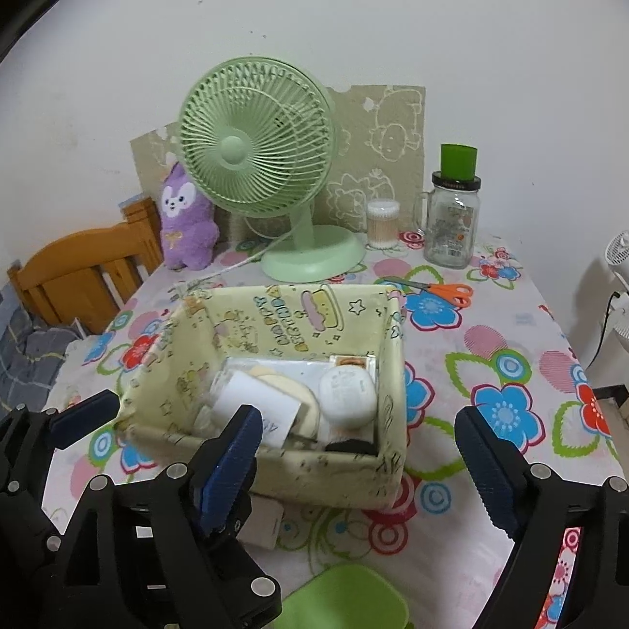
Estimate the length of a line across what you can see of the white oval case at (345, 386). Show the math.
Real span: about 5.3 cm
Edge pixels: (343, 364), (350, 429)
Apparent span = sqrt((350 - 343)^2 + (429 - 364)^2) = 65 px
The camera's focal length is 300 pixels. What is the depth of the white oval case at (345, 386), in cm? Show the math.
Depth = focal length * real span / apparent span = 300 * 5.3 / 65 = 24.5 cm
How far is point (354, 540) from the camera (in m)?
0.18
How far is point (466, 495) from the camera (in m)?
0.20
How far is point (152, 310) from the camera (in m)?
0.41
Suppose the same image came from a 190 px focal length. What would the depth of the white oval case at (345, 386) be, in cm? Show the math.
Depth = focal length * real span / apparent span = 190 * 5.3 / 65 = 15.5 cm
